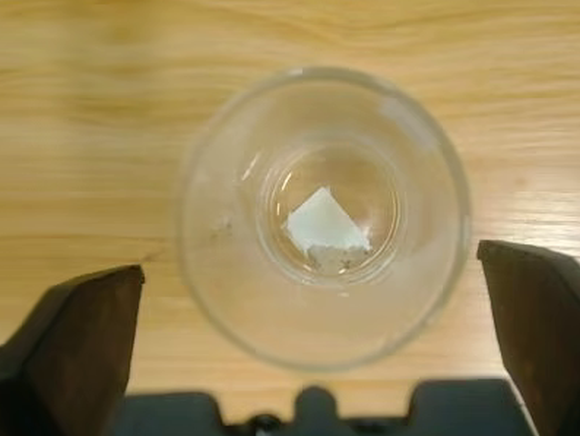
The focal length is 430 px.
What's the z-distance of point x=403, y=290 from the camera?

Approximately 18.7 centimeters.

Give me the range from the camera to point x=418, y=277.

18.5 centimeters.

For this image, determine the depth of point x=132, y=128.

It's about 19.9 centimeters away.

